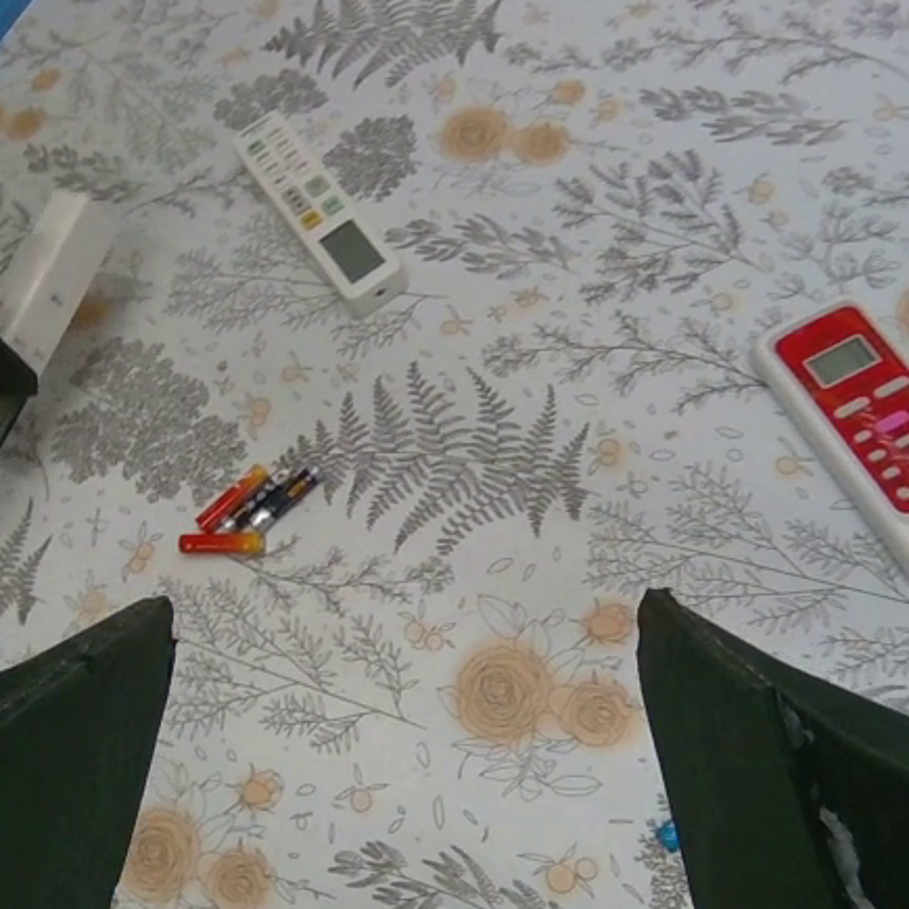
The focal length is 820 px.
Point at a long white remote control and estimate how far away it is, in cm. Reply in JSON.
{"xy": [350, 249], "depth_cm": 43.5}
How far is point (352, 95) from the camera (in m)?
0.50
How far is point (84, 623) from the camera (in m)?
0.41
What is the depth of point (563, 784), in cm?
34.0
